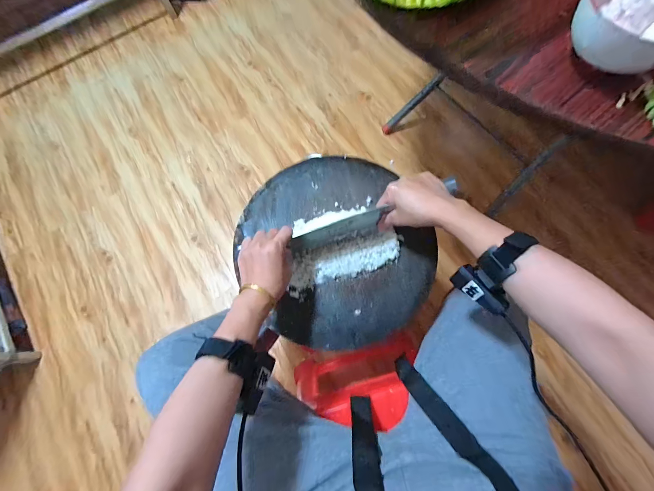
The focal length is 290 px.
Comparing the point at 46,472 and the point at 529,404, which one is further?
the point at 46,472

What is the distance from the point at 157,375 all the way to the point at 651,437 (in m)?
0.494

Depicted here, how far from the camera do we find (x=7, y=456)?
0.862 m

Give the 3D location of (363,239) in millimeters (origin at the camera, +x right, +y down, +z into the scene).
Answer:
(61, -9, 487)

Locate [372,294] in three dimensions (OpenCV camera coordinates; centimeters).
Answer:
(7.5, 8.0, 47.4)

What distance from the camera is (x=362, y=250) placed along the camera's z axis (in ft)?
1.594

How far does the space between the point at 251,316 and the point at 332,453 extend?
20.5cm

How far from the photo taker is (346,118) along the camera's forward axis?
3.865ft

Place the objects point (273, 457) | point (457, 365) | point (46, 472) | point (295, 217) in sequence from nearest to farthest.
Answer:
point (273, 457) → point (457, 365) → point (295, 217) → point (46, 472)

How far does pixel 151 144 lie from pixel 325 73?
2.589 ft

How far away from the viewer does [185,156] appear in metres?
1.158

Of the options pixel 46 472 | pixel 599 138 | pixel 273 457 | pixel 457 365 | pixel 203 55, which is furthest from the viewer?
pixel 203 55

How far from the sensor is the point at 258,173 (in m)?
1.126

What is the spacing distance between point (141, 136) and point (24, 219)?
1.722ft

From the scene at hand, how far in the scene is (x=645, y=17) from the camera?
298mm

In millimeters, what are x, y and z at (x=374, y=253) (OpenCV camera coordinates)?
(79, 14, 485)

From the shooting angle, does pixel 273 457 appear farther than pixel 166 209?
No

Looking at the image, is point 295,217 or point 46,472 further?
point 46,472

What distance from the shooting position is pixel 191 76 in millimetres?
1270

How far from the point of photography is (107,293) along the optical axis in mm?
1004

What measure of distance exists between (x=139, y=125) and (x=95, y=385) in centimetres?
98.7

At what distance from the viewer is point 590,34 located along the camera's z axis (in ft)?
0.926

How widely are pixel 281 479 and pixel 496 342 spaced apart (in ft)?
1.145
